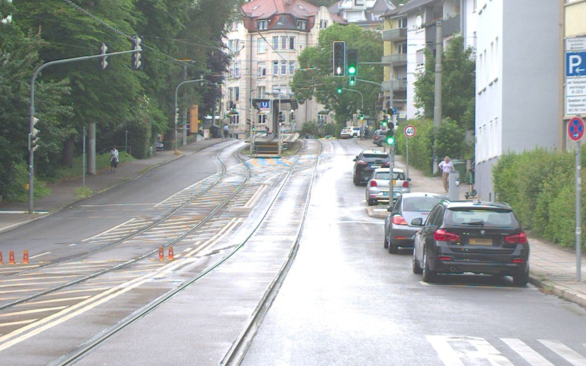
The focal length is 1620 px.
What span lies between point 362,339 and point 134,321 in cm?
326

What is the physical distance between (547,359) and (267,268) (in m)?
15.0

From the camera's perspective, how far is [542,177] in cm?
4618

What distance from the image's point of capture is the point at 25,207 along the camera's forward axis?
61.1 metres

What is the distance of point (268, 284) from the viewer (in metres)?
25.2

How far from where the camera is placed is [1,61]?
191ft

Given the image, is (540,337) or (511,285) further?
(511,285)

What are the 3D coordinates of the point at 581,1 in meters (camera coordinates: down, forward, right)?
(-6.20, 56.00, 9.92)

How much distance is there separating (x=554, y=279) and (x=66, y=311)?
1072 cm

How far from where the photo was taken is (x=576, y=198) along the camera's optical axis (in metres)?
40.8

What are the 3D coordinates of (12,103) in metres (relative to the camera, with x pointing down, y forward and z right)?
(-3.13, 63.81, -11.07)

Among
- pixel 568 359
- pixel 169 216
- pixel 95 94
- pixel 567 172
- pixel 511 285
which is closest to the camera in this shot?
pixel 568 359

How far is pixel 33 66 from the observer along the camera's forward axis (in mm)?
63631

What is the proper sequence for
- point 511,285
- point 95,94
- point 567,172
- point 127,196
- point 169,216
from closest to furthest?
point 511,285, point 567,172, point 169,216, point 127,196, point 95,94

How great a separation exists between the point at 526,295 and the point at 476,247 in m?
2.99

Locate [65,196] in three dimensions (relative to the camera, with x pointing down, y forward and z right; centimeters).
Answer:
(56, 6674, -938)

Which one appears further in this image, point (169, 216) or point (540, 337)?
point (169, 216)

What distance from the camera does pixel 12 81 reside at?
58.4 m

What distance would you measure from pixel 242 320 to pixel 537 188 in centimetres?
2921

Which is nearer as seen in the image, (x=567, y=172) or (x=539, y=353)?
(x=539, y=353)

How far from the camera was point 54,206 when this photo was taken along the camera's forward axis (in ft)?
200

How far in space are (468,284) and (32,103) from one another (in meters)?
40.6

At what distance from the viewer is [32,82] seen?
214 ft
